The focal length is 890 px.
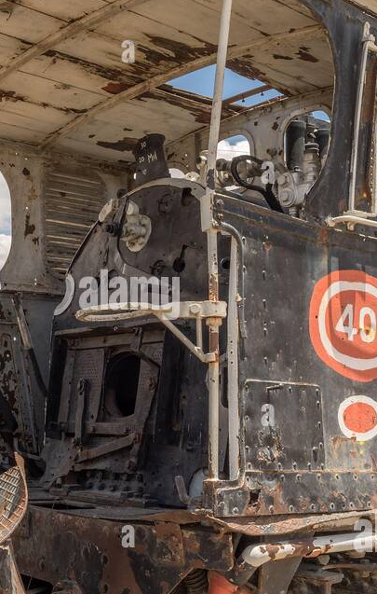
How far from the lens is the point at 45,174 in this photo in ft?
22.0

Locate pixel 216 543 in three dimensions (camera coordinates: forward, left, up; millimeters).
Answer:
(3957, -124, -1096)

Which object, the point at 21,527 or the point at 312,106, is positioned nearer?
the point at 21,527

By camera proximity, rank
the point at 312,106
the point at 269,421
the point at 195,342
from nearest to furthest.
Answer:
1. the point at 269,421
2. the point at 195,342
3. the point at 312,106

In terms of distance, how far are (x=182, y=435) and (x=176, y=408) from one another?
6.5 inches

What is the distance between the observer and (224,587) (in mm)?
4258

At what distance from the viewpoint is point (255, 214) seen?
14.0 ft

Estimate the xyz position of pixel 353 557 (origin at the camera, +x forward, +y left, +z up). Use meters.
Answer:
(5.05, -0.93, -1.47)

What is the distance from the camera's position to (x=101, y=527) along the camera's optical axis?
4.49m

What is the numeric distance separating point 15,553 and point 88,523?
31.6 inches

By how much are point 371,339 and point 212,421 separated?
4.30ft

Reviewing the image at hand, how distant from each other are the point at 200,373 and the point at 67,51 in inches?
81.7

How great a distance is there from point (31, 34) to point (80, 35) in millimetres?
293

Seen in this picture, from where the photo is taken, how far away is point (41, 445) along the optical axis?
625 cm

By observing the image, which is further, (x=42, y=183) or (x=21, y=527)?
(x=42, y=183)

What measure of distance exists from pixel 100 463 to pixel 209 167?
85.6 inches

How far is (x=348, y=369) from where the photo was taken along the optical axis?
184 inches

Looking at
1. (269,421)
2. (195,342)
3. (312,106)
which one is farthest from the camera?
(312,106)

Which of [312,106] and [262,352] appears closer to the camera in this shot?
[262,352]

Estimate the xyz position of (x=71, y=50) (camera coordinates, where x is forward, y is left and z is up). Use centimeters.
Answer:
(536, 70, 146)

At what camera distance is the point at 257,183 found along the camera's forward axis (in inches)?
215

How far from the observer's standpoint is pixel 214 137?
13.7ft

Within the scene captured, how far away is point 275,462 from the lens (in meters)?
4.24
